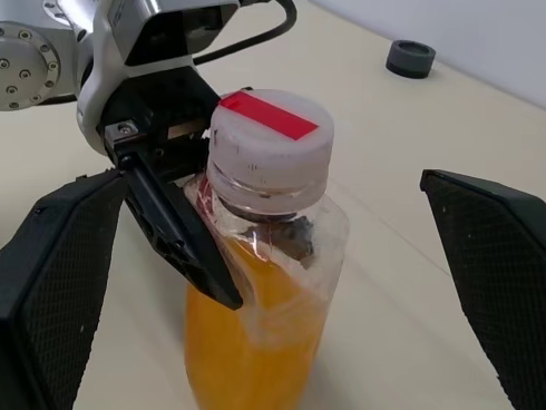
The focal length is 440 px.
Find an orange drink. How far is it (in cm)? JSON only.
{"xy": [253, 344], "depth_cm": 16.7}
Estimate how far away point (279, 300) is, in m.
0.152
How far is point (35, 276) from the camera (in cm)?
6.1
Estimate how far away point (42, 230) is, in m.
0.070
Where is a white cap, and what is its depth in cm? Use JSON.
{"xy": [270, 139], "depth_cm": 13.6}
